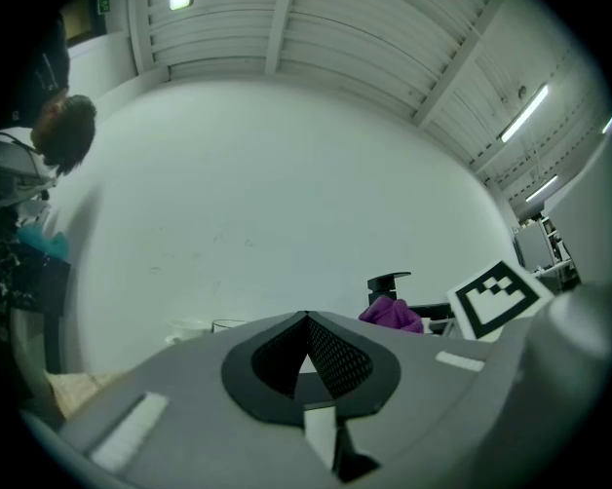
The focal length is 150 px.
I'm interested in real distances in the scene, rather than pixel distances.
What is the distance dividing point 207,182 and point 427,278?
0.689m

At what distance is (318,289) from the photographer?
0.966 ft

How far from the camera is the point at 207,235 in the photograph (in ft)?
0.927

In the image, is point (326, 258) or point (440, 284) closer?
point (326, 258)

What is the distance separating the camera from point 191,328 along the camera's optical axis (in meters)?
0.169

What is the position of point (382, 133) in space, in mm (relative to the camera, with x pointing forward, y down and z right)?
(732, -699, 483)

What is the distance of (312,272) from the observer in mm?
306

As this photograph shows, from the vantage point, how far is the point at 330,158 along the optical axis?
1.565 ft

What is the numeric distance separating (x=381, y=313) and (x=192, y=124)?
0.858m

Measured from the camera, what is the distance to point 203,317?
0.224m

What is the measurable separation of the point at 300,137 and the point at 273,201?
0.341 meters

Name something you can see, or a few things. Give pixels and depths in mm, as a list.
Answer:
- faucet [388,283]: 251 mm

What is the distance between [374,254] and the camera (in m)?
0.358

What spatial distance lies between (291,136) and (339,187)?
29.1 centimetres

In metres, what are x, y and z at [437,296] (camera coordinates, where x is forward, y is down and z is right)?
(0.352, 0.164, 0.405)

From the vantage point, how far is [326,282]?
0.304m

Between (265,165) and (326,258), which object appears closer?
(326,258)

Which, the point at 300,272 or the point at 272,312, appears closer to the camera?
the point at 272,312
